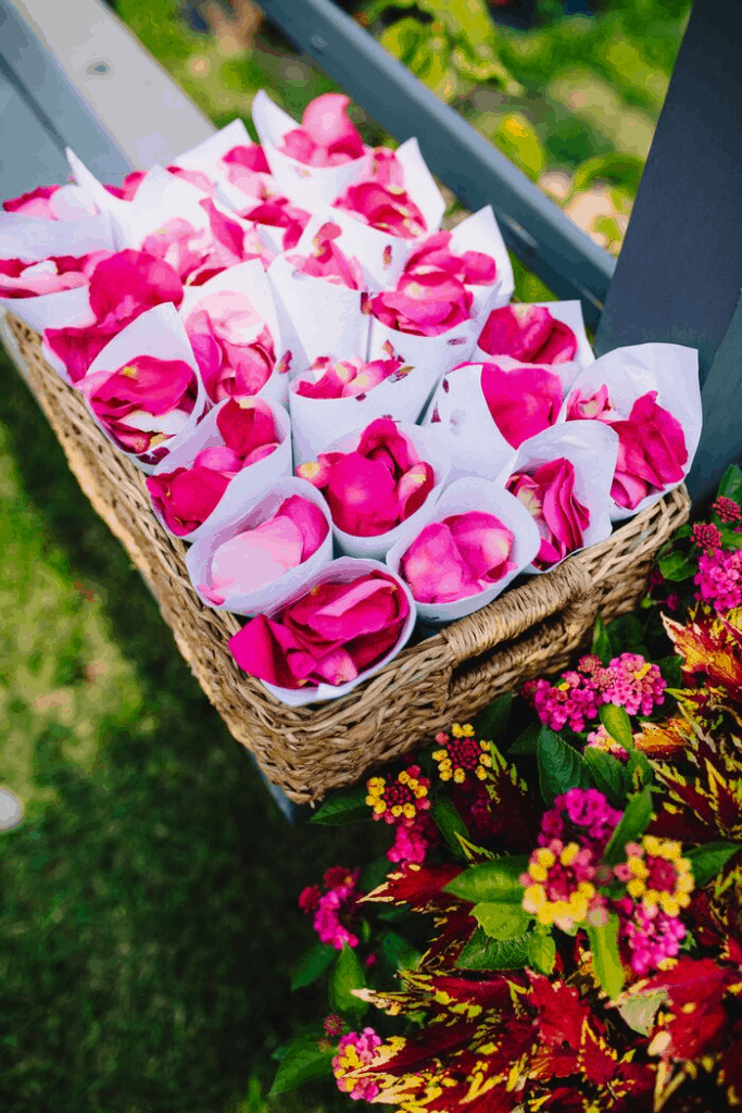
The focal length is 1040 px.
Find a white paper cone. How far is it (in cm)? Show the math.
Pixel: (642, 379)
Endpoints: (640, 344), (666, 491)
Apparent span = √((666 − 640)² + (491 − 344)²) = 149 px
Physical span ≈ 7.9 cm
Distance = focal length × physical span / apparent span = 1040 × 7.9 / 149 = 55.1 cm
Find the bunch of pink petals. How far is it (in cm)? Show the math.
Pixel: (325, 634)
Endpoints: (238, 664), (407, 602)
Apparent span = √((407 − 238)² + (664 − 602)²) = 180 px
Physical span ≈ 8.1 cm
Distance = focal length × physical span / apparent span = 1040 × 8.1 / 180 = 46.8 cm
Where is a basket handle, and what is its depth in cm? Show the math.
Pixel: (524, 611)
Endpoints: (449, 646), (591, 582)
Apparent span = √((591 − 449)² + (646 − 582)²) = 156 px
Physical span ≈ 7.6 cm
Distance = focal length × physical span / apparent span = 1040 × 7.6 / 156 = 50.7 cm
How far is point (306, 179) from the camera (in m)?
0.65
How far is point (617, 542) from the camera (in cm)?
52.8
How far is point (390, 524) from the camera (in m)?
0.50
